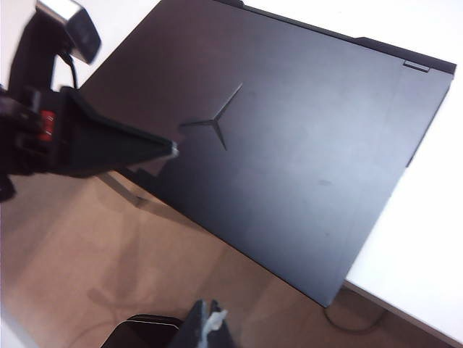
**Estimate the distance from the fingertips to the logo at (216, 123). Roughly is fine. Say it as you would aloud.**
two hundred sixty millimetres

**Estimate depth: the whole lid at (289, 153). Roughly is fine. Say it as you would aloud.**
three hundred two millimetres

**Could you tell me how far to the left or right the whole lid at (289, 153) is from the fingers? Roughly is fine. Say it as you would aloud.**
fifty-four millimetres right

